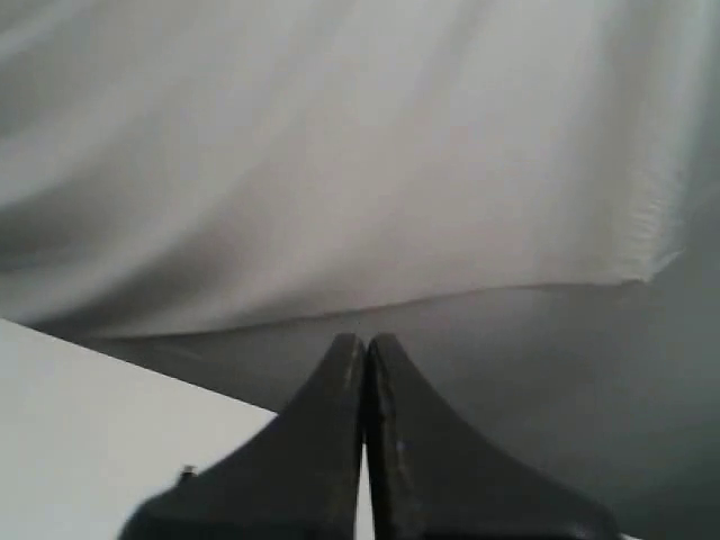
* **less depth (the spot at [487, 477] vs the spot at [57, 416]):** the spot at [487, 477]
* **lens-to-spot at [591, 54] distance:** 63.2 centimeters
* **larger camera distance the spot at [357, 77] or the spot at [473, 485]:** the spot at [357, 77]
* **viewer distance to the spot at [393, 30]:** 66.5 centimeters
* **the spot at [401, 149] depth:** 72.3 centimeters
* **estimated 3D distance, the spot at [473, 485] to the spot at [487, 477]:** 0.3 centimeters
* **the spot at [357, 77] distance from the spot at [393, 30]:** 7.0 centimeters
